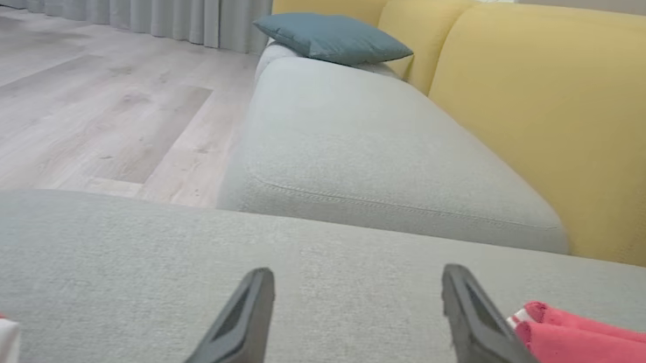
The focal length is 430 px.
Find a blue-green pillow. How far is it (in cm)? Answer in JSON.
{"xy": [333, 38], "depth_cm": 156.3}
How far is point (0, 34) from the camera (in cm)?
227.8
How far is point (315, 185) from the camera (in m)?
0.60
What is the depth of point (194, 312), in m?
0.28
